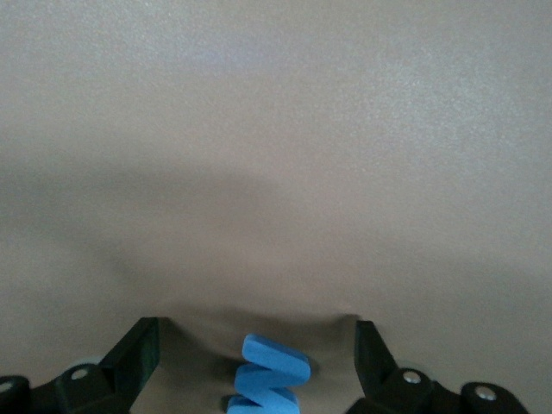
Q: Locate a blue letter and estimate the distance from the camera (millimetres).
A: [272, 372], 135 mm
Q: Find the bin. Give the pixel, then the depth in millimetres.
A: I can't find the bin in this picture.
